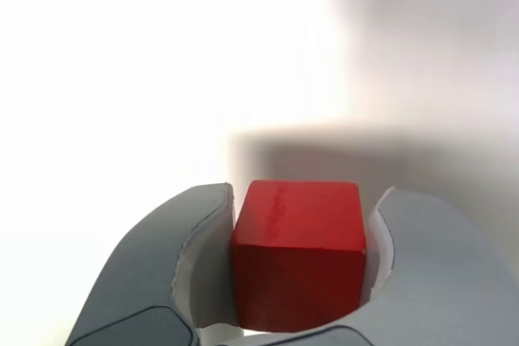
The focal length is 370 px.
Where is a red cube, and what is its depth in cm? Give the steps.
Location: (307, 274)
Edges: (231, 255), (364, 255)
Size in pixels = 364 − 231 = 133 px
Actual size ≈ 3.7 cm
Distance = focal length × actual size ÷ size in pixels = 370 × 3.7 ÷ 133 = 10.3 cm
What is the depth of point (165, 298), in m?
0.08
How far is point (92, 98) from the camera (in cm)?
18.0
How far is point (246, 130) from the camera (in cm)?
16.9
